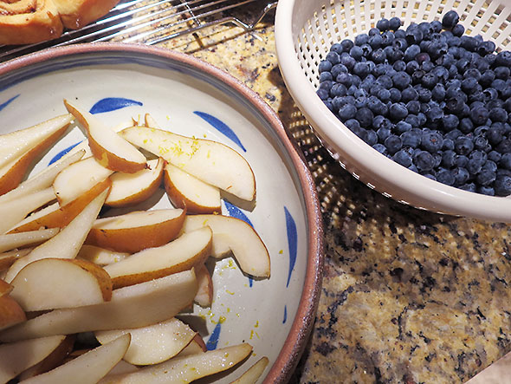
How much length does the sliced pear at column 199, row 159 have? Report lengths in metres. Based on the photo, the length of the sliced pear at column 199, row 159 is estimated at 0.090 m.
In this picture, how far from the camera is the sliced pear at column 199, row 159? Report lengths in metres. The sliced pear at column 199, row 159 is at a depth of 0.347 m.
